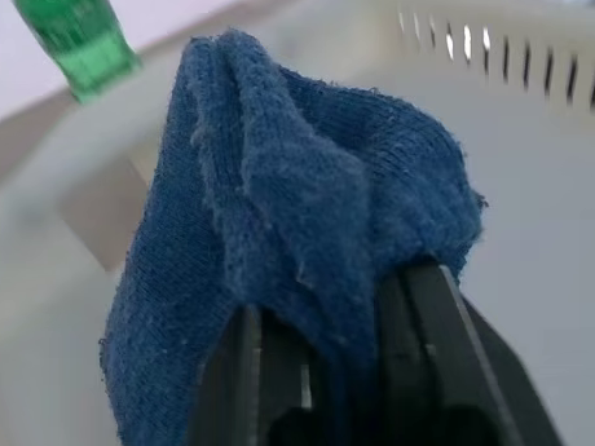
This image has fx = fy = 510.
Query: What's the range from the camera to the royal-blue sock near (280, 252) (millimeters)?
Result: 69 mm.
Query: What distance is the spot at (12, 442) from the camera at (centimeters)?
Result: 21 cm.
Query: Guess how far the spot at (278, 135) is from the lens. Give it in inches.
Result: 3 in.
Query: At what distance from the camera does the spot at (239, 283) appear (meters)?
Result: 0.07 m.
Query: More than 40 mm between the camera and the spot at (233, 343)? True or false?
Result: True.
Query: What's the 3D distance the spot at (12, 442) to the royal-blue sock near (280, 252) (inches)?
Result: 8 in.
